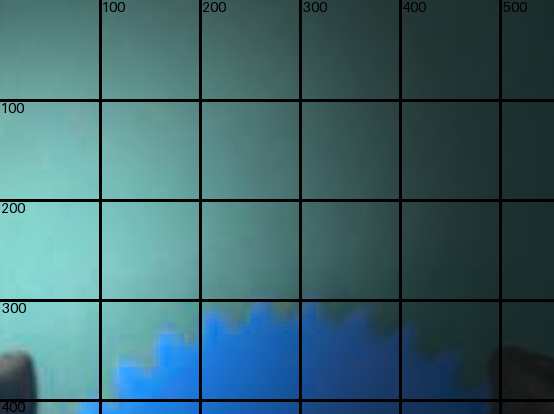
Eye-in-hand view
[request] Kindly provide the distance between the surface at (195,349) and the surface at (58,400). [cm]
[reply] 2.8 cm.
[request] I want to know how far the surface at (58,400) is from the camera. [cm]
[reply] 22.7 cm.
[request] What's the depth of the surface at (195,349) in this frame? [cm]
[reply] 21.8 cm.
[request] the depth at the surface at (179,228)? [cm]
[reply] 24.2 cm.
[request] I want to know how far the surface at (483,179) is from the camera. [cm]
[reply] 24.5 cm.
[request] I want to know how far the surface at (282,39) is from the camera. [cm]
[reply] 25.9 cm.
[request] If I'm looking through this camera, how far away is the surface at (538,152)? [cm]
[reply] 24.7 cm.
